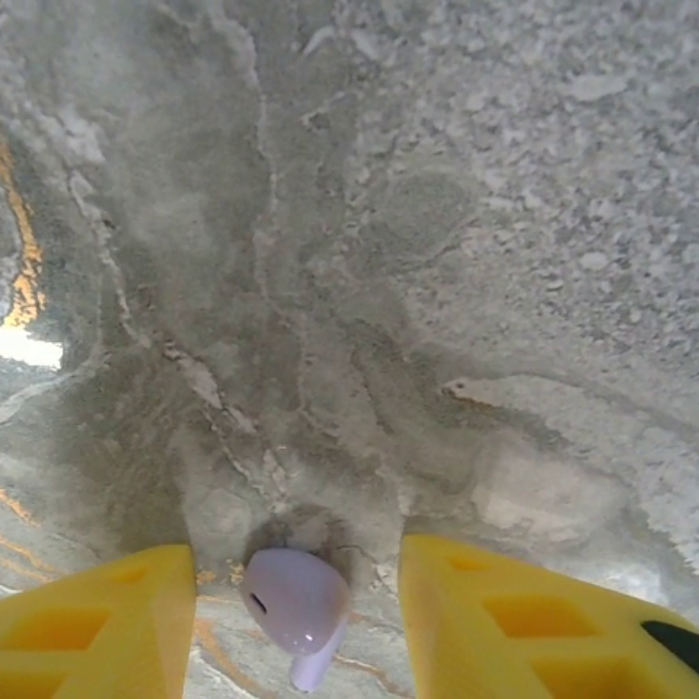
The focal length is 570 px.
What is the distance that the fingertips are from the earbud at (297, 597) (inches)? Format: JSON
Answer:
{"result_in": 0.4}
